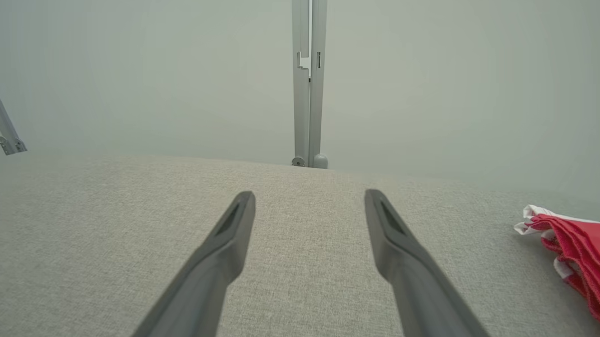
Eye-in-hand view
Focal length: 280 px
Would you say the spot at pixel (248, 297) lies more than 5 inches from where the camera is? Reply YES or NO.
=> YES.
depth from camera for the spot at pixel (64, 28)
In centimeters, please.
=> 71.1 centimeters.
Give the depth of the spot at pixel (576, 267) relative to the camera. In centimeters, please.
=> 22.7 centimeters.
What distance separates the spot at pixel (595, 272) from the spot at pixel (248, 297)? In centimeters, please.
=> 26.2 centimeters.
